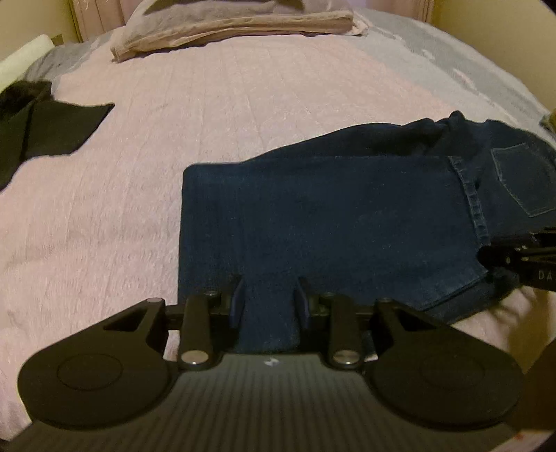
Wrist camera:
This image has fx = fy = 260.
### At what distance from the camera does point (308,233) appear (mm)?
175 mm

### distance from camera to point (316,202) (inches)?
7.4 in

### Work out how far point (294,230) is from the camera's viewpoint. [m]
0.176 m

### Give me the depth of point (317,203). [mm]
188 mm

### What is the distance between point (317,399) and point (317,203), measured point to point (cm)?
15.2 cm

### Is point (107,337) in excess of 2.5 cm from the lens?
yep

